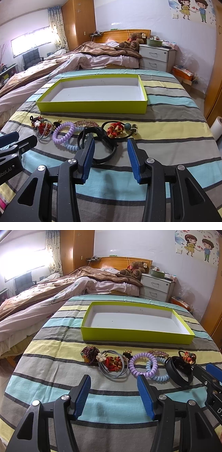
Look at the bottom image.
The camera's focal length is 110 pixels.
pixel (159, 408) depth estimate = 61 millimeters
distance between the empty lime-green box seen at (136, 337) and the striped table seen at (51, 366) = 179 millimeters
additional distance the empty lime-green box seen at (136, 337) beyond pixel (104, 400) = 83 millimeters
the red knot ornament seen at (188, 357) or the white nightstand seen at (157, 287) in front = the red knot ornament
